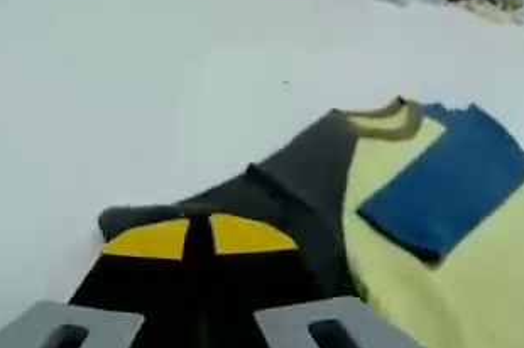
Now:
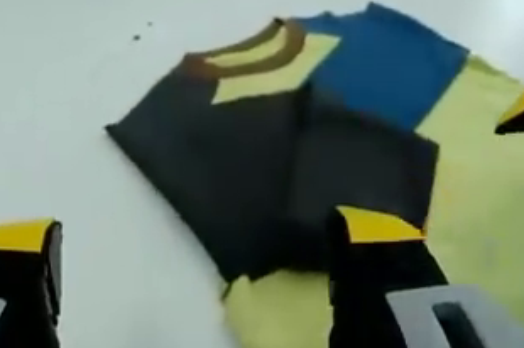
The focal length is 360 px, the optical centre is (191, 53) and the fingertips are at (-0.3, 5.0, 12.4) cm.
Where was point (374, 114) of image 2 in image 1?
[457, 198]
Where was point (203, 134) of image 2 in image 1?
[335, 185]
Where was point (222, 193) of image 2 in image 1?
[333, 245]
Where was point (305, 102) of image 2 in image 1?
[413, 175]
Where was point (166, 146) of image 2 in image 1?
[302, 191]
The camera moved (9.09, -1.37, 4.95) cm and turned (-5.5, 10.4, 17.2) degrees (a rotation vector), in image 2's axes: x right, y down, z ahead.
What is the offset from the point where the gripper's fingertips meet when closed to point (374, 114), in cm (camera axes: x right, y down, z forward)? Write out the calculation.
Same point in image 1: (457, 198)
Lens distortion: too large to triangulate
Depth ≈ 25.0 cm
Right of the camera ≈ 14.2 cm
Down from the camera ≈ 4.7 cm
From the fingertips = (right, down, depth) - fingertips = (14.2, 4.7, 25.0) - (-0.3, 5.0, 12.4) = (14.5, -0.3, 12.6) cm
Between the fingers? no
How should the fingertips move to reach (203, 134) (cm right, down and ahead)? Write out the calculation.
Same point in image 1: (335, 185)
Lens distortion: too large to triangulate
Depth ≈ 25.5 cm
Right of the camera ≈ 0.9 cm
Down from the camera ≈ 5.9 cm
From the fingertips = (right, down, depth) - fingertips = (0.9, 5.9, 25.5) - (-0.3, 5.0, 12.4) = (1.2, 0.9, 13.1) cm
Between the fingers? no
